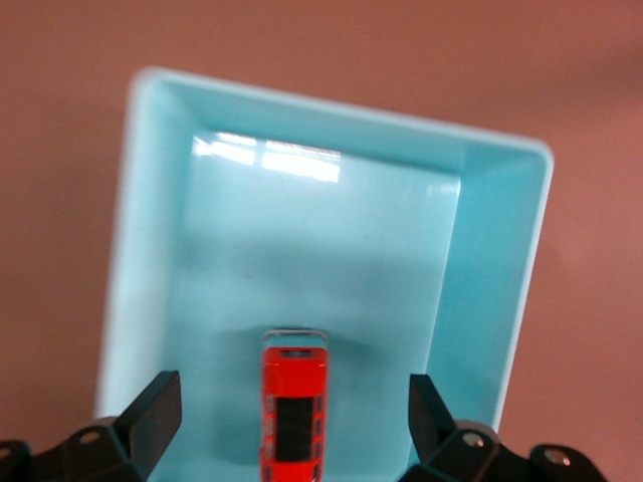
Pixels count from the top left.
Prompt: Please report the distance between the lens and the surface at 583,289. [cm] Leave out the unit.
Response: 35.0

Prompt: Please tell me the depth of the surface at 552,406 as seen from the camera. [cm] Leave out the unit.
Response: 35.7

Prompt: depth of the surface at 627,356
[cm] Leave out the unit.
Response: 36.2

